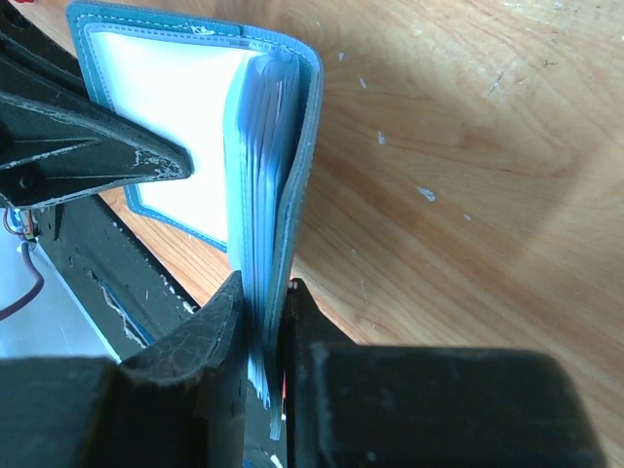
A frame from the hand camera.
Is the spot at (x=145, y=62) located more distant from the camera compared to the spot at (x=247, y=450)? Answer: no
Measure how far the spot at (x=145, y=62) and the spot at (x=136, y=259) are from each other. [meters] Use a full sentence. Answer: The vector from the spot at (x=145, y=62) to the spot at (x=136, y=259) has a length of 0.189 m.
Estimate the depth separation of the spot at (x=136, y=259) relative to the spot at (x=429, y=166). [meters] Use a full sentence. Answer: The depth of the spot at (x=136, y=259) exceeds that of the spot at (x=429, y=166) by 0.151 m.
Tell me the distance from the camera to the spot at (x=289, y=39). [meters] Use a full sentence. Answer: The range from the camera to the spot at (x=289, y=39) is 0.122 m.
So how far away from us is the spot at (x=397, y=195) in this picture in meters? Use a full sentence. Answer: The z-distance from the camera to the spot at (x=397, y=195) is 0.156 m.
